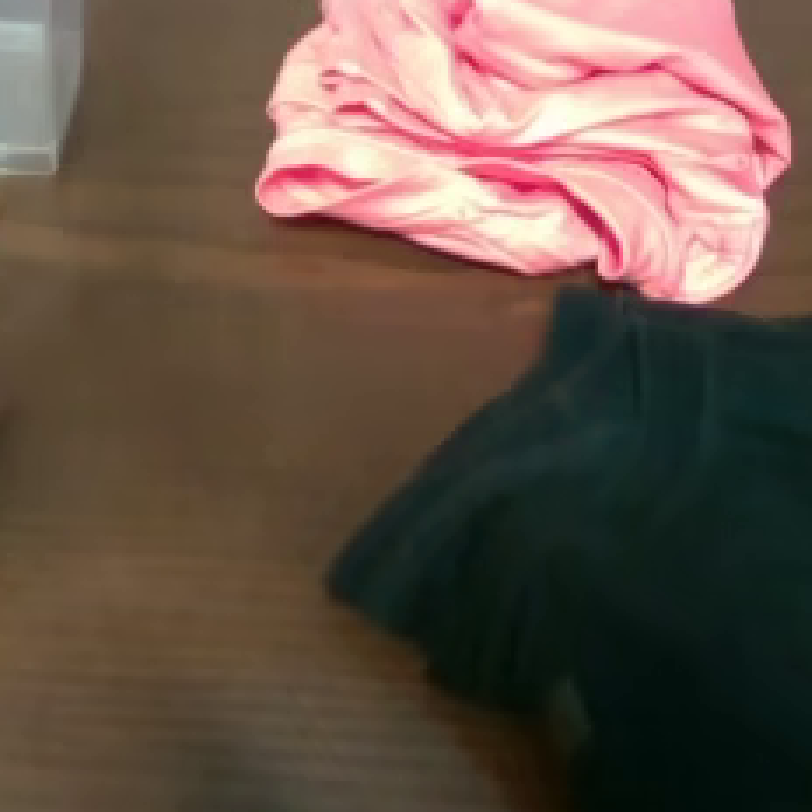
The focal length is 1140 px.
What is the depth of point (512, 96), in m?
0.328
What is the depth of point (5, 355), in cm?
29.7
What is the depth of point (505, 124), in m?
0.320
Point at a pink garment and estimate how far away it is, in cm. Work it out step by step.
Position in the image: (523, 110)
Edges: (322, 6), (779, 110)
Apparent size = sqrt((779 - 322)**2 + (110 - 6)**2) = 469 px
Physical size ~ 14.5 cm
Depth = focal length * physical size / apparent size = 1140 * 14.5 / 469 = 35.2 cm
